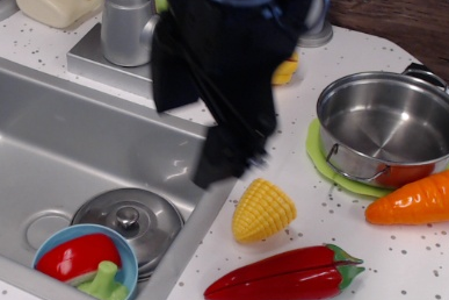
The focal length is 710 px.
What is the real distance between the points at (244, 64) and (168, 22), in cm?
5.5
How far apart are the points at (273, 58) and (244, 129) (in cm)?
3.8
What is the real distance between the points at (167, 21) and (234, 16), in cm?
7.0
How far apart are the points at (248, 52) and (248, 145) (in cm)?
4.1
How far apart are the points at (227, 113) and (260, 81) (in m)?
0.022
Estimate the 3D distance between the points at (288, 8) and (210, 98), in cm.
5.7
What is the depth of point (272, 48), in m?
0.316
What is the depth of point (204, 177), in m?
0.344
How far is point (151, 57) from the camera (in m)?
0.365
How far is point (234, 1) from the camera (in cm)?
27.7
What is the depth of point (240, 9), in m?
0.280
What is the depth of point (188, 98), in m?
0.390
